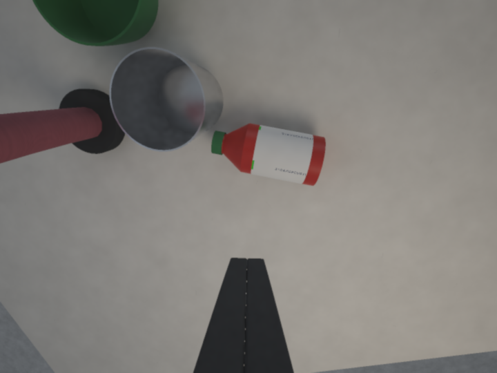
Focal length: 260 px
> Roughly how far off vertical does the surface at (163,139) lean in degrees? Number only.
2
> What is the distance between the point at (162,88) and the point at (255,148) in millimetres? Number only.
158
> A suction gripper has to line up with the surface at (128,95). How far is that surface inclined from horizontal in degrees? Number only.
88
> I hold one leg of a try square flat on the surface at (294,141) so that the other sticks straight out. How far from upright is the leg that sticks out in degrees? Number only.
48
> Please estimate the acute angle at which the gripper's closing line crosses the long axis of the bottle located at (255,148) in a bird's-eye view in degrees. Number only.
8
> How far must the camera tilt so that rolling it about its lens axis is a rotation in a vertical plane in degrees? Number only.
69
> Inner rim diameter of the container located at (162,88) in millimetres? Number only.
95
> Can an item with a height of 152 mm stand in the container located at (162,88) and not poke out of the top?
no
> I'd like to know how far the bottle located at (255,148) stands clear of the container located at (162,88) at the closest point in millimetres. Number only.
8
